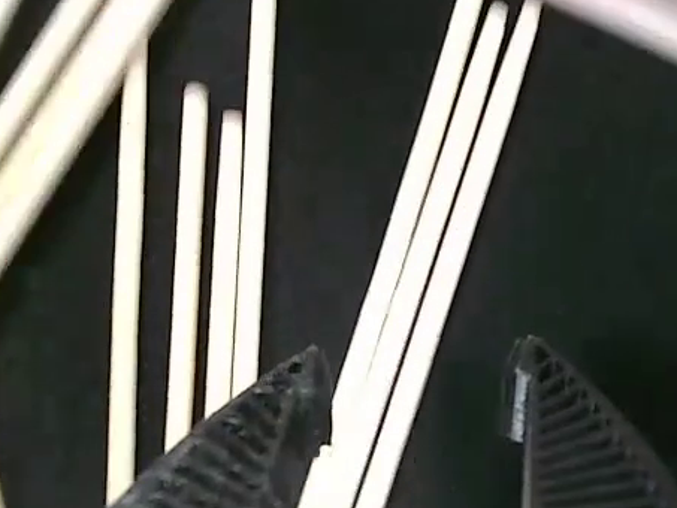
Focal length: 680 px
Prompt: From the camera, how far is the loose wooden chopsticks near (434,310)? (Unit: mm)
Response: 163 mm

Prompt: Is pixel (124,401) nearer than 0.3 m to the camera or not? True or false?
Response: true

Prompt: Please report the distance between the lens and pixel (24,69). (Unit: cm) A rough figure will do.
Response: 17 cm

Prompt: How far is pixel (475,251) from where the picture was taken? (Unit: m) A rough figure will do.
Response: 0.16 m

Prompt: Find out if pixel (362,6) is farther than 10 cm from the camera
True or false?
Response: true

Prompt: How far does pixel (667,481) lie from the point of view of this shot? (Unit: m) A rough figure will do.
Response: 0.09 m

